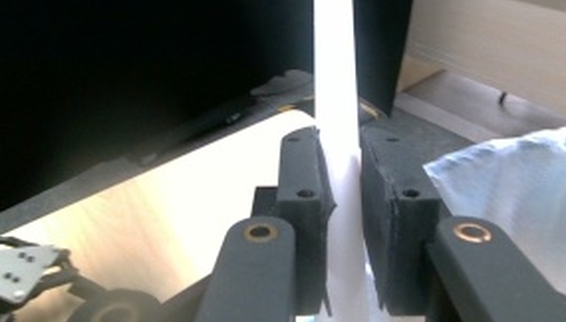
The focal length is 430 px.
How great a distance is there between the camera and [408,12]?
1.388m

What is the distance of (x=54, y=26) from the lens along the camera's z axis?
1.244 m

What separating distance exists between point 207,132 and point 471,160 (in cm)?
172.2

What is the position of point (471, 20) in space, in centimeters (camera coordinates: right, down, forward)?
(72.0, -53.4, 158.5)

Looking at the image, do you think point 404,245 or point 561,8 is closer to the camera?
point 404,245

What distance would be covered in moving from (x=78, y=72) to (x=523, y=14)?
148.7 cm

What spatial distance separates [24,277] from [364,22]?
1.400 meters

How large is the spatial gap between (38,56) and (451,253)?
144.5cm

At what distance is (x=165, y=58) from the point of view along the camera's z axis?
60.86 inches

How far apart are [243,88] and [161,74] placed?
0.409 m

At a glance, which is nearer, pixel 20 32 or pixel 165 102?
pixel 20 32

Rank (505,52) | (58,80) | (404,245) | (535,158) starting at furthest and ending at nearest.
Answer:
1. (505,52)
2. (58,80)
3. (535,158)
4. (404,245)

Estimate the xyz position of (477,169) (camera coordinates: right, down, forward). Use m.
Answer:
(0.104, 0.005, 0.227)

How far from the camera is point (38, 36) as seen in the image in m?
1.235

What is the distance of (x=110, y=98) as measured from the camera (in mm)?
1494

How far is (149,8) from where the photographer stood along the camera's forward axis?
1399 mm

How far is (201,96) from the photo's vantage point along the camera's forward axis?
69.00 inches

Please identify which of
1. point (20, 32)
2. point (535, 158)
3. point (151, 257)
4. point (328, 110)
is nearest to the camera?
point (328, 110)

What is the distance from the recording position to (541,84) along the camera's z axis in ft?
4.856

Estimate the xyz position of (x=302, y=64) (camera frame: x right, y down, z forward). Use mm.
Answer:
(97, -466, 2058)

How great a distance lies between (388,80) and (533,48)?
0.507m

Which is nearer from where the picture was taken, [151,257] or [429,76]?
[151,257]

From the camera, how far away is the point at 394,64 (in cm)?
154.0
